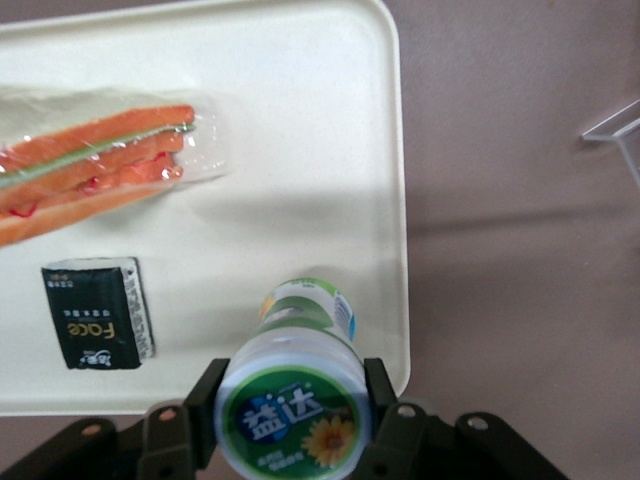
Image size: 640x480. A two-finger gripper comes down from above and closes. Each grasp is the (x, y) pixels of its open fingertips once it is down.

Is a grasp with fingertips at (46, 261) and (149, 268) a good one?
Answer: Yes

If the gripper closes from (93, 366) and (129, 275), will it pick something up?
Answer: No

